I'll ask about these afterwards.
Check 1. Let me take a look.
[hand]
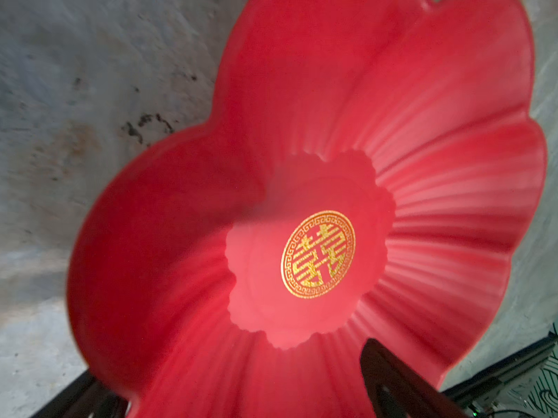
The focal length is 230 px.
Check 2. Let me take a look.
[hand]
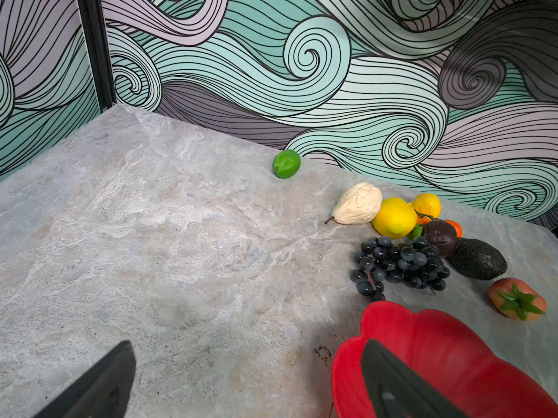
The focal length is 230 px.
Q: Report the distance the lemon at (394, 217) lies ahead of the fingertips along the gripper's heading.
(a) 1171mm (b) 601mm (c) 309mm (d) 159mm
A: c
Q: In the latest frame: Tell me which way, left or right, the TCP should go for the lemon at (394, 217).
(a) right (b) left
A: a
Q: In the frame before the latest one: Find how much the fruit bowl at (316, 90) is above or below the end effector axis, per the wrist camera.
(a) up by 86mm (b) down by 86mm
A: a
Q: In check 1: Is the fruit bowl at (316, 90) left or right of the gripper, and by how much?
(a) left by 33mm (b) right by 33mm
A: b
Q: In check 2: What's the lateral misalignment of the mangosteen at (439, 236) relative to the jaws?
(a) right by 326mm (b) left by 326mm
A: a
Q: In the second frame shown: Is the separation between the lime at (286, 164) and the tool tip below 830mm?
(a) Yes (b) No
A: a
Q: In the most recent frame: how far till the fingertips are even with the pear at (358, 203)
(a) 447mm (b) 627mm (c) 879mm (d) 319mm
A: d
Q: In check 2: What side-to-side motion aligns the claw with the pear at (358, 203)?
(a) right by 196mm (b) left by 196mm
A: a
